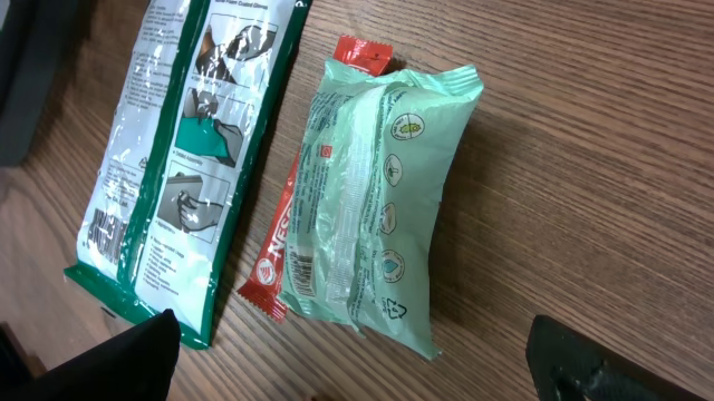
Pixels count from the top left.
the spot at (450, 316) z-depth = 164 mm
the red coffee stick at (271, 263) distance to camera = 193 mm
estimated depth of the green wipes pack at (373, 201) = 142 mm
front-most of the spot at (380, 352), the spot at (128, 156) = the spot at (380, 352)
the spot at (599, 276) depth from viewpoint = 141 mm
